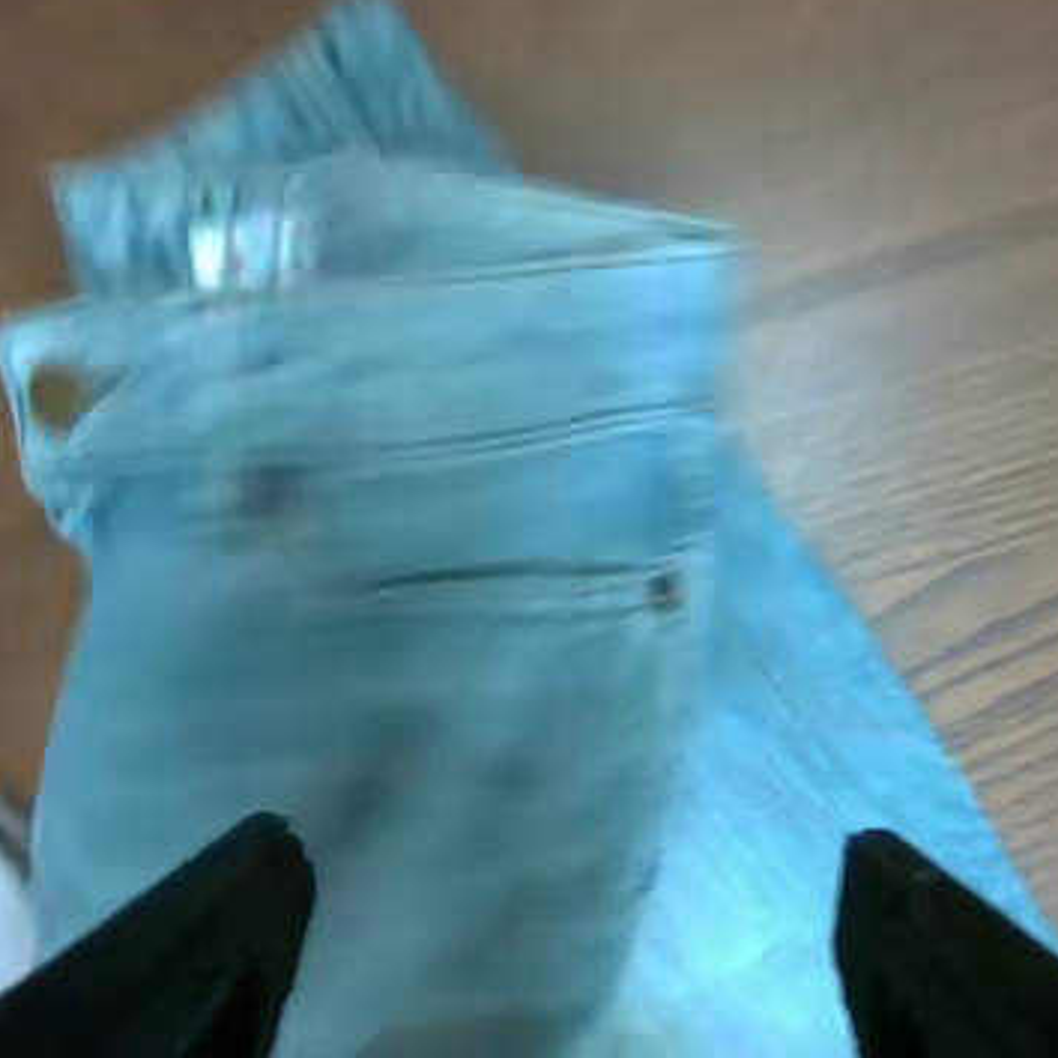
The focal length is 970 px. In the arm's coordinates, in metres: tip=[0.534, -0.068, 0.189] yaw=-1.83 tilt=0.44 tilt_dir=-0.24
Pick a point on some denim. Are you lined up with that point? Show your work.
Denim: pixel (473, 638)
Spot straight below the gripper: (576, 632)
Error right in the picture ≈ -0.029 m
Error up in the picture ≈ -0.001 m
Picture right, in the arm's axes = (cos(yaw), sin(yaw)) = (cos(-1.83), sin(-1.83)) = (-0.256, -0.967)
Picture up, in the arm's axes = (-sin(yaw), cos(yaw)) = (0.967, -0.256)
Move = error right * picture right + error up * picture up = -0.029 * (-0.256, -0.967) + (-0.001) * (0.967, -0.256) = (0.006, 0.028) m
Target = tip + move = (0.534, -0.068) + (0.006, 0.028) = (0.540, -0.040) m
Distance to move = sqrt(0.006^2 + 0.028^2) = 0.029 m
Lined up (within 0.02 m)? 0.029 >= 0.02, so no
